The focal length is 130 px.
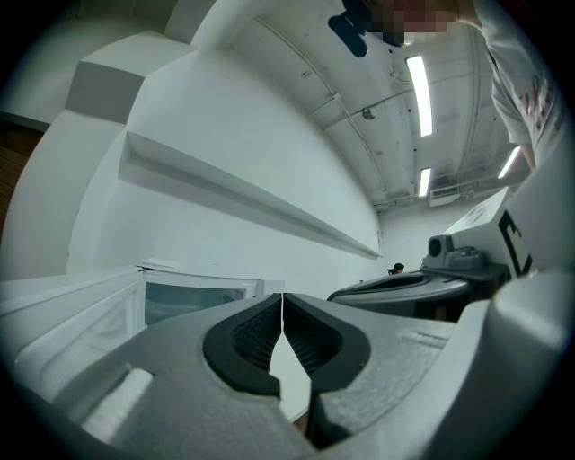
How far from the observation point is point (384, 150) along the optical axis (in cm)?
221.2

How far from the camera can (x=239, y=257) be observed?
29.54 inches

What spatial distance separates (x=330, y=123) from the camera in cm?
171.1

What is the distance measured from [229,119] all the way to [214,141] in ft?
0.785

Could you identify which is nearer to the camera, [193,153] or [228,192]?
[193,153]

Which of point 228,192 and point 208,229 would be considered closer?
point 208,229

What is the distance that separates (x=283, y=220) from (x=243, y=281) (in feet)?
2.372

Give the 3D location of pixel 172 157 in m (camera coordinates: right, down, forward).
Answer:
(-0.521, -0.325, 0.482)

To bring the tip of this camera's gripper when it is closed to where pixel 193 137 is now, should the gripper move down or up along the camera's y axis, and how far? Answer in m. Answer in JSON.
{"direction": "up", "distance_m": 0.478}

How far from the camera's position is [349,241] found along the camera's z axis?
6.314ft

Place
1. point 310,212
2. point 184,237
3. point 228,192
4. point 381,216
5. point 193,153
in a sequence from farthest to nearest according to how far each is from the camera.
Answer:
point 381,216 → point 310,212 → point 228,192 → point 184,237 → point 193,153

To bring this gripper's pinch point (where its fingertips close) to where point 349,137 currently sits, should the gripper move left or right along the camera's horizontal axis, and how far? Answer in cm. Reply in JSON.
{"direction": "right", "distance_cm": 106.3}

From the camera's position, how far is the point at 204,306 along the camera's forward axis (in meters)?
0.488

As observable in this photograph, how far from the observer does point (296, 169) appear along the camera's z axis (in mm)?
1049

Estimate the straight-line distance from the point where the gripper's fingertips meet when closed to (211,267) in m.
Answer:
0.660

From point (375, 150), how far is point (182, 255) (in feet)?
11.095

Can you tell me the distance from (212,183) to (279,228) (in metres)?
0.557

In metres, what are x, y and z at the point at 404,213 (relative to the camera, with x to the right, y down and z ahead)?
(4.051, -0.478, 3.706)

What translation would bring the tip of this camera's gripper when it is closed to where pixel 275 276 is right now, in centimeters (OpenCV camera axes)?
(-7.6, 28.8, 80.3)

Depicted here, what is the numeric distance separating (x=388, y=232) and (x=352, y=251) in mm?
3019

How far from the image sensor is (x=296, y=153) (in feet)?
3.676

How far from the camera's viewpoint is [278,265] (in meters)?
0.955

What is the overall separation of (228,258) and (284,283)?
1.267 ft

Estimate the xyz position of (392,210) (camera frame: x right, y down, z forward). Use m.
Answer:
(3.750, -0.589, 4.014)

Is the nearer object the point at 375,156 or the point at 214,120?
the point at 214,120

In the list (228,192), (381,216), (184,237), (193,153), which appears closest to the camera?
(193,153)

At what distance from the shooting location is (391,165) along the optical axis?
2542 mm
